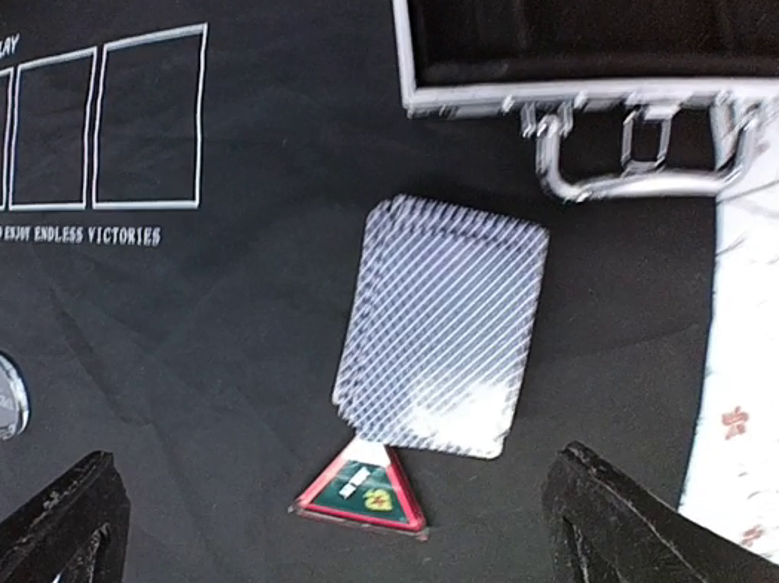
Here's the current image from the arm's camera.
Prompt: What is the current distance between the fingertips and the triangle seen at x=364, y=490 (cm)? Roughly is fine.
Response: 15 cm

